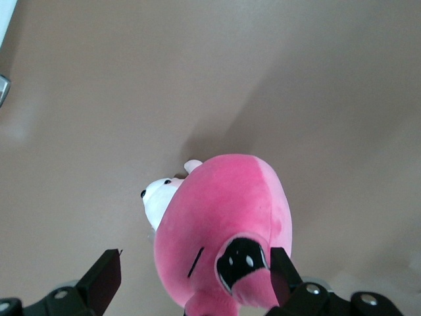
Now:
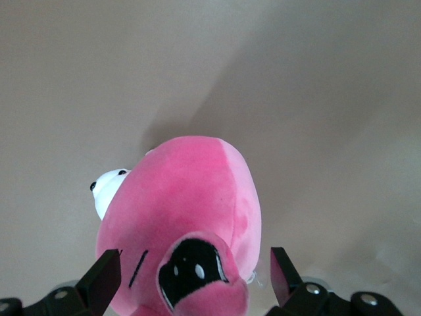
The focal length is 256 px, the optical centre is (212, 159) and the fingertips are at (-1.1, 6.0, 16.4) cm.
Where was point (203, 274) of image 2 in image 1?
[252, 263]
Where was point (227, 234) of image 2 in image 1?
[266, 235]
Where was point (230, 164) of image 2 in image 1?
[265, 179]
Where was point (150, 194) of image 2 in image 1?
[202, 203]
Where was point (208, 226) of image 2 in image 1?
[251, 229]
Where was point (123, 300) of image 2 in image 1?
[182, 288]
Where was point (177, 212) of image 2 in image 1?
[226, 218]
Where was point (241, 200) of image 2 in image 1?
[276, 208]
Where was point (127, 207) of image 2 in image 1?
[183, 213]
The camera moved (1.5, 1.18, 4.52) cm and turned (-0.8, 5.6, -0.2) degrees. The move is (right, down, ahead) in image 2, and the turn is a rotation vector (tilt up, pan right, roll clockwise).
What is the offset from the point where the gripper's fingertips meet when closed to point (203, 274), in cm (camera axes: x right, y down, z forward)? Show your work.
In image 1: (252, 263)
Lens distortion: small
With the camera's turn undone = (252, 263) rotated by (0.8, -5.6, 0.2) degrees = (226, 258)
Parallax in x = 226 - 203 = 23 px
Pixels from centre = 226 - 212 = 14 px
Depth = (focal length × move right - pixels from centre × move ahead) / parallax = (256 × 1.5 - 14 × 4.52) / 23 = (384 - 63.28) / 23 = 320.72 / 23 = 13.9 cm
Right of the camera = (x - centre x) × depth / focal length = (203 - 212) × 13.9 / 256 = -0.5 cm
Down from the camera = (y - centre y) × depth / focal length = (274 - 159) × 13.9 / 256 = 6.2 cm
From the fingertips = (right, down, depth) - fingertips = (-0.5, 6.2, 13.9) - (-1.1, 6.0, 16.4) = (0.6, 0.2, -2.5) cm
If I closed now, would that point be between the fingertips? yes
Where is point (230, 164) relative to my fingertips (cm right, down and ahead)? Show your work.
In image 1: (265, 179)
Lens distortion: small
With the camera's turn undone = (265, 179) rotated by (0.8, -5.6, 0.2) degrees = (239, 175)
Parallax in y = 175 - 164 = 11 px
Pixels from centre = 175 - 159 = 16 px
Depth = (focal length × move down - pixels from centre × move ahead) / parallax = (256 × 1.18 - 16 × 4.52) / 11 = (302.08 - 72.32) / 11 = 229.76 / 11 = 20.9 cm
Right of the camera = (x - centre x) × depth / focal length = (230 - 212) × 20.9 / 256 = 1.5 cm
Down from the camera = (y - centre y) × depth / focal length = (164 - 159) × 20.9 / 256 = 0.4 cm
From the fingertips = (right, down, depth) - fingertips = (1.5, 0.4, 20.9) - (-1.1, 6.0, 16.4) = (2.6, -5.6, 4.5) cm
If I closed now, would that point be between the fingertips? no
